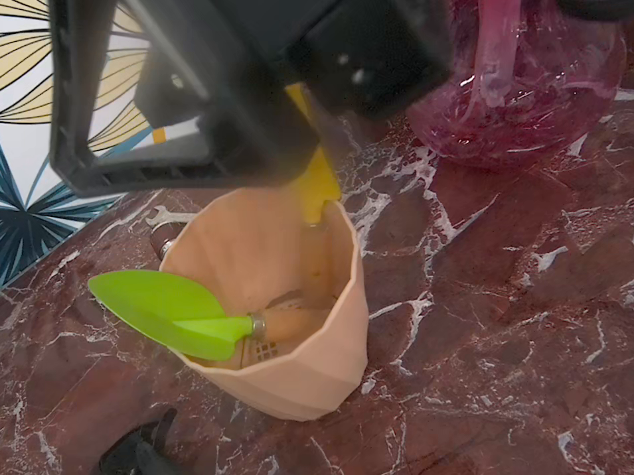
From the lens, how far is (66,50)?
95 millimetres

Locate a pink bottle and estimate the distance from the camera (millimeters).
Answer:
(523, 78), 385 millimeters

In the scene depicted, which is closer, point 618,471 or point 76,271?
point 618,471

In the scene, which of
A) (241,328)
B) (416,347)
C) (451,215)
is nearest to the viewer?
(241,328)

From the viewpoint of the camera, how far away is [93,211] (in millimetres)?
593

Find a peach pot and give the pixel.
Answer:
(275, 359)

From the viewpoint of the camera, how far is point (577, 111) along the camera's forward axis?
0.40 meters

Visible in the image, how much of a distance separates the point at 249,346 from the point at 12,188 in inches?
16.64

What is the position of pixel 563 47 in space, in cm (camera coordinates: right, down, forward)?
(16.7, -12.5, 36.5)

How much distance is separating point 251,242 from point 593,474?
247mm

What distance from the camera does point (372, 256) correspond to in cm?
41.2

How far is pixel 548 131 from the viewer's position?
39.7cm

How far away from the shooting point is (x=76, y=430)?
1.246 ft

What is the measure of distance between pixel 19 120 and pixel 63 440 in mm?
353

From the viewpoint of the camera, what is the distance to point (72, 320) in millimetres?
463

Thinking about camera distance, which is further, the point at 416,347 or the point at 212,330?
the point at 416,347

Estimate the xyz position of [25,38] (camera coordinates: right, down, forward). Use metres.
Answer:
(-0.325, -0.211, 0.445)

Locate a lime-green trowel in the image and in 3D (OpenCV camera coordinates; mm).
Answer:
(164,305), at (-99, 42, 276)

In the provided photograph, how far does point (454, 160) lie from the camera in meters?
0.44

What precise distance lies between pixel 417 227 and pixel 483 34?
0.479 ft
